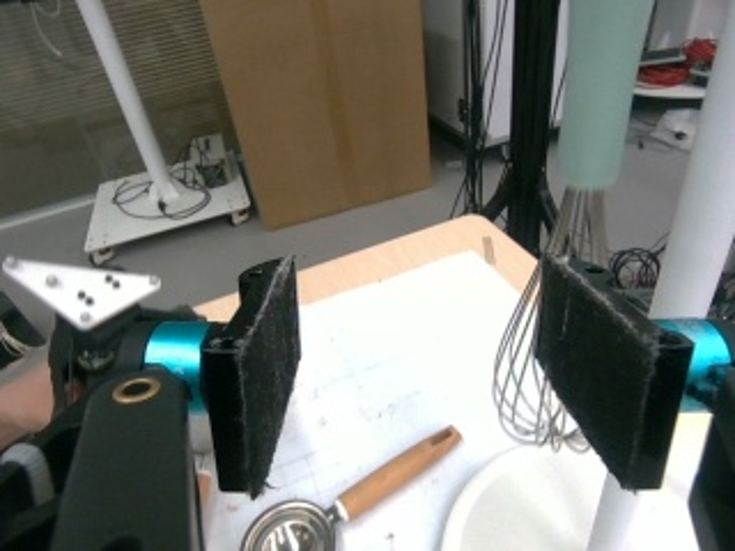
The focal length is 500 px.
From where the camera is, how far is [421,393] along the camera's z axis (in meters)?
0.488

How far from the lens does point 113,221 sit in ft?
6.888

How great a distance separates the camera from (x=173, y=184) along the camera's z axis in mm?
2178

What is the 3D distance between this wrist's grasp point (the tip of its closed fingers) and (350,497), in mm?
328

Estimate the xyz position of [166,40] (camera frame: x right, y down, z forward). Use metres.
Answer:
(-0.868, -1.019, 2.145)

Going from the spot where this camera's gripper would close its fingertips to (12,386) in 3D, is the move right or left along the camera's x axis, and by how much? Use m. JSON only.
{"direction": "left", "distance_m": 0.291}

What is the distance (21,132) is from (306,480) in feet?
8.094

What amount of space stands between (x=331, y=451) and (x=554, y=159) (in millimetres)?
2116

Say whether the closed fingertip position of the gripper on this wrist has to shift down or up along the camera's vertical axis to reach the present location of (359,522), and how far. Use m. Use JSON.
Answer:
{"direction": "down", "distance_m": 0.190}

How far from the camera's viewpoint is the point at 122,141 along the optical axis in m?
2.379

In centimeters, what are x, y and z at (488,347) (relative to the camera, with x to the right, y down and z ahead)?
(12.6, 7.6, 52.3)

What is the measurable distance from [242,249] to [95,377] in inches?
63.88

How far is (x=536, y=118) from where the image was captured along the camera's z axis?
135.6 cm

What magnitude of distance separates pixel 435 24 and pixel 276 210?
104.6 centimetres

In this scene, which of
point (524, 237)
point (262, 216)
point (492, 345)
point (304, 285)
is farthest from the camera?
point (262, 216)

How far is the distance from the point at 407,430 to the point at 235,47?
60.57 inches

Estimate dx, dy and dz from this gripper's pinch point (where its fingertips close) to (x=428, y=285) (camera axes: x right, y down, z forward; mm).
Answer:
(67, 6, 508)

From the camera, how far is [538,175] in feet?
4.726

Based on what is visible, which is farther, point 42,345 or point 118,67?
point 118,67

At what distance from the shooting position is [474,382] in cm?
49.1

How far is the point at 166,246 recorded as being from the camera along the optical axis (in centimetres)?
203.0

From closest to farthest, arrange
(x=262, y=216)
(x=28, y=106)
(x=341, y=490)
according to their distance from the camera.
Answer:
(x=341, y=490) < (x=262, y=216) < (x=28, y=106)

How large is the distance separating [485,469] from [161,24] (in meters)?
2.309

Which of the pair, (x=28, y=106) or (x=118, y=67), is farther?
(x=28, y=106)

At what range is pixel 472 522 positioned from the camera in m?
0.373

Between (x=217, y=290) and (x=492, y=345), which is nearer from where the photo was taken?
(x=492, y=345)

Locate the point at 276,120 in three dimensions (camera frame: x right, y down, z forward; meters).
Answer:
(-0.327, -0.561, 1.803)
